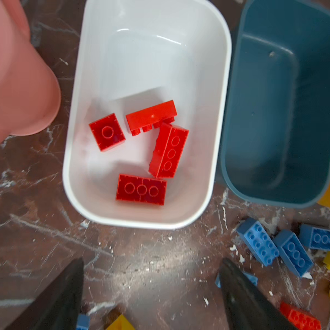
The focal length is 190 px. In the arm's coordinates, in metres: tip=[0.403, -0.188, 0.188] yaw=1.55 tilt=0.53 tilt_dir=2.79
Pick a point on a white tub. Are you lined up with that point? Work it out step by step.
White tub: at (145, 51)
Where the gripper would land: (130, 218)
Error right in the picture ≈ 0.026 m
Error up in the picture ≈ 0.203 m
Picture right, in the arm's axes = (cos(yaw), sin(yaw)) = (cos(1.55), sin(1.55)) = (0.021, 1.000)
Picture up, in the arm's axes = (-sin(yaw), cos(yaw)) = (-1.000, 0.021)
Move = error right × picture right + error up × picture up = 0.026 × (0.021, 1.000) + 0.203 × (-1.000, 0.021) = (-0.202, 0.030) m
New position = tip + move = (0.403, -0.188) + (-0.202, 0.030) = (0.201, -0.158) m
Length of the move = √((-0.202)² + 0.030²) = 0.204 m
Lined up (within 0.02 m)? 0.204 ≥ 0.02, so no
